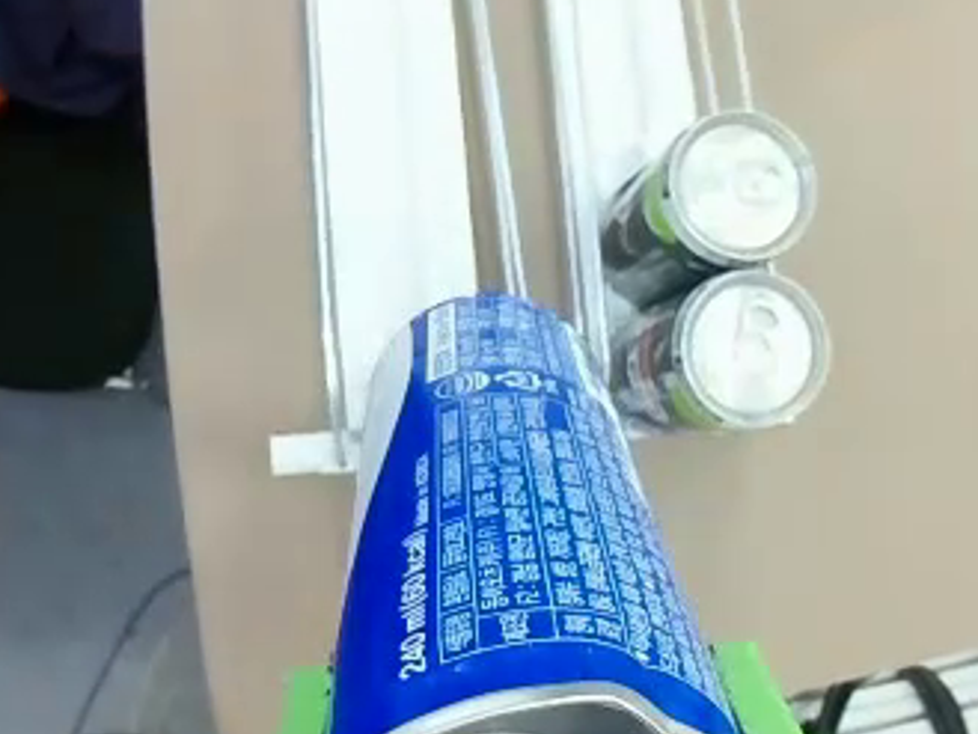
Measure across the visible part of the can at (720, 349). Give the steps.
Physical span: about 5.2 cm
Edges: (720, 277), (720, 429)
Span in the image = 429 - 277 = 152 px
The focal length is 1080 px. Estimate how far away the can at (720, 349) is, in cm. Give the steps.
Distance = focal length * physical span / span in the image = 1080 * 5.2 / 152 = 36.9 cm
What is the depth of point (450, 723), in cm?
10.5
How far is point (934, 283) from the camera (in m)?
0.526
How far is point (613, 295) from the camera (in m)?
0.505
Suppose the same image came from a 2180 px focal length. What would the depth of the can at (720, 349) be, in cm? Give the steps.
Distance = focal length * physical span / span in the image = 2180 * 5.2 / 152 = 74.6 cm
